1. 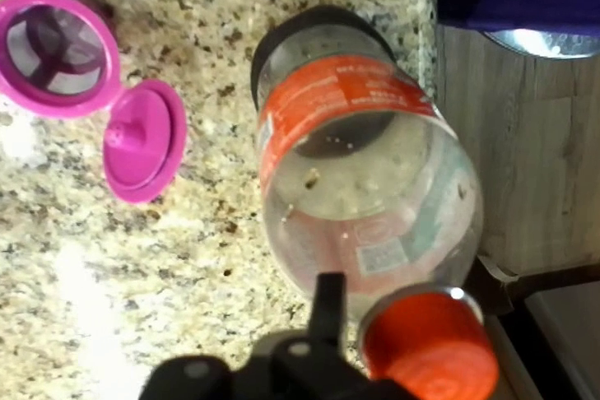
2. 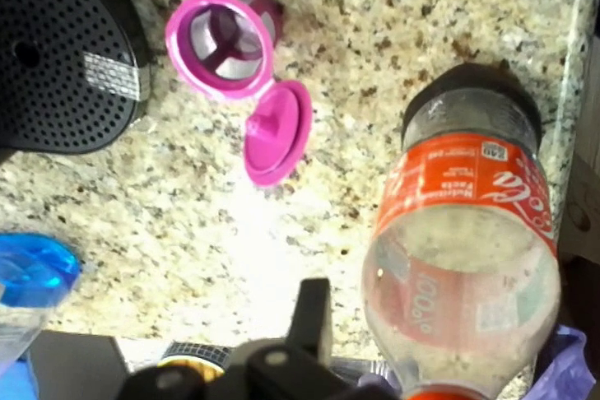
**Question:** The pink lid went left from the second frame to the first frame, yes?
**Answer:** yes

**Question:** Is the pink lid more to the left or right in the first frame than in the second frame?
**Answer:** left

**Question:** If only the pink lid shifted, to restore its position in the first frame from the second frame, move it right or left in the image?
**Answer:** left

